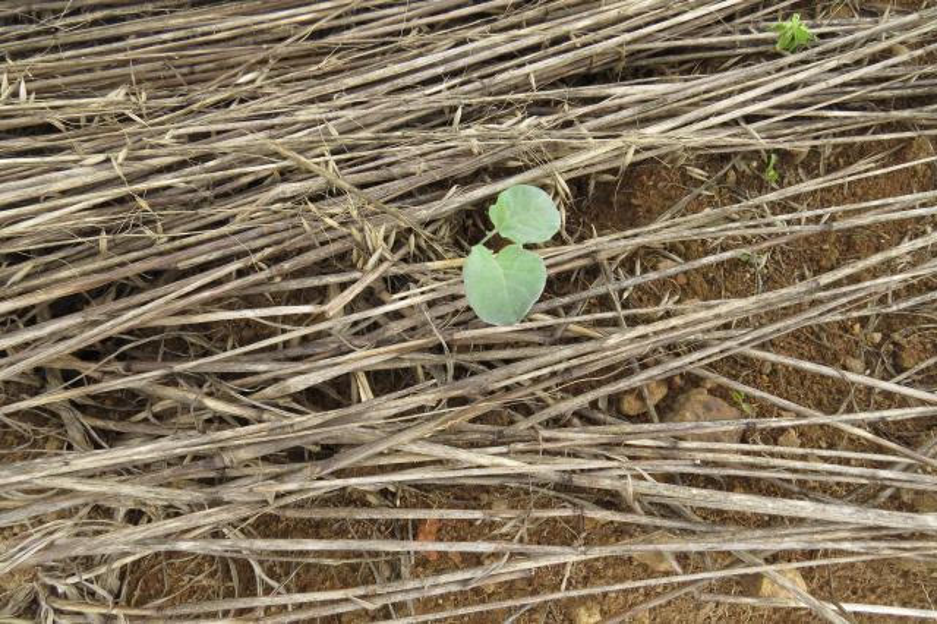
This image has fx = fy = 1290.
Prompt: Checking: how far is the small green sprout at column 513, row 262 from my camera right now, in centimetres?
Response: 52 centimetres

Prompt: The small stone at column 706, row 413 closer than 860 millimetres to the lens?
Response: Yes

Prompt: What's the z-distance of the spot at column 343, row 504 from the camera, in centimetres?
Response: 55 centimetres

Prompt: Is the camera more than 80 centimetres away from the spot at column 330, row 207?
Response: No

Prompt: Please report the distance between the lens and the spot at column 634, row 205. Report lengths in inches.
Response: 23 inches

